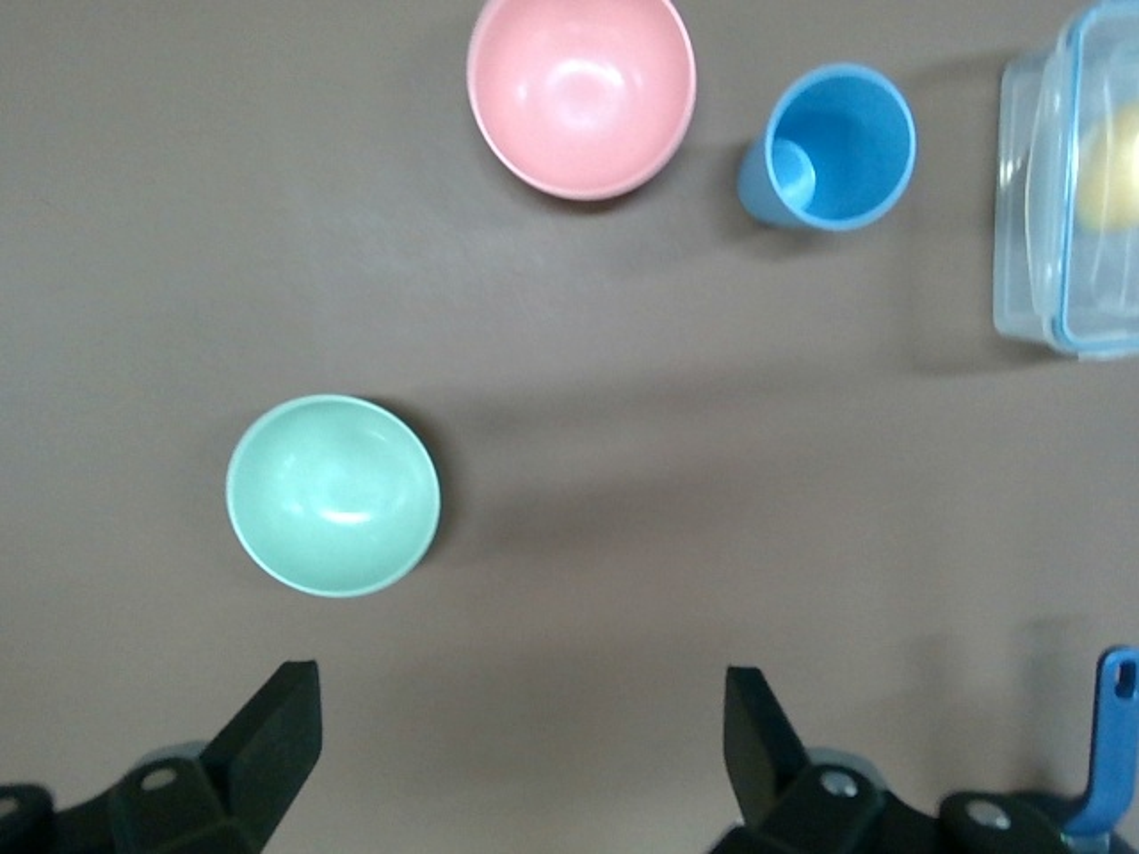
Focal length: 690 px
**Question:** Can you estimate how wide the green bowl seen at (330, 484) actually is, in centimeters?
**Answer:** 13.7 centimeters

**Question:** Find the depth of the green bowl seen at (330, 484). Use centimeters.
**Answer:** 48.8 centimeters

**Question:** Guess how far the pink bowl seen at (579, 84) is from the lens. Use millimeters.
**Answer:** 446 millimeters

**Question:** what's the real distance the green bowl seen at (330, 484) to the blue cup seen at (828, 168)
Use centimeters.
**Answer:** 40.5 centimeters

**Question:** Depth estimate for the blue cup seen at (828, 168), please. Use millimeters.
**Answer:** 456 millimeters

